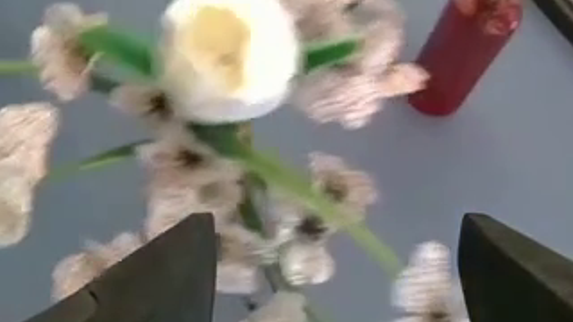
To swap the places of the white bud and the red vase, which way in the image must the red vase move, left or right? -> left
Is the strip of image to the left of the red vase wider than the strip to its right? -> yes
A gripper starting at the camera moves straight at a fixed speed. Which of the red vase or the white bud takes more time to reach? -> the red vase
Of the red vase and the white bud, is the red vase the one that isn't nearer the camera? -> yes
